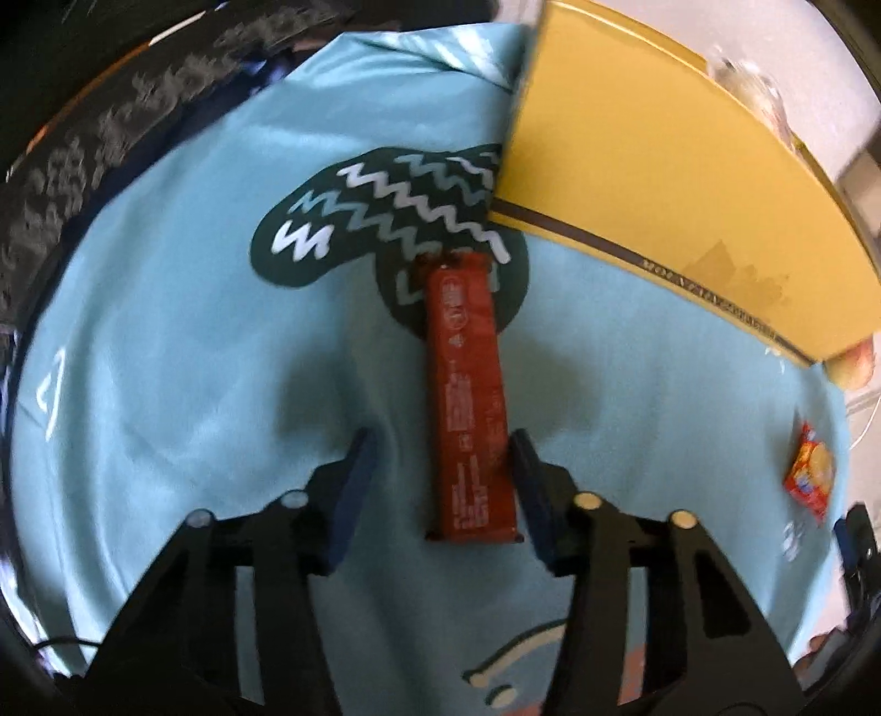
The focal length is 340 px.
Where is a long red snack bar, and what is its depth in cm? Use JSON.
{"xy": [468, 401], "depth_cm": 12.0}
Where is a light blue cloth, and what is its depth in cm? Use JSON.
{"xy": [166, 331], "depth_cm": 13.4}
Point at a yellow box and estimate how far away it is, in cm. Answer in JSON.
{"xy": [661, 175], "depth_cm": 10.9}
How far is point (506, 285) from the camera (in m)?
0.17
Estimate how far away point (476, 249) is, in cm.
17.3
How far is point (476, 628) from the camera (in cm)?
10.6
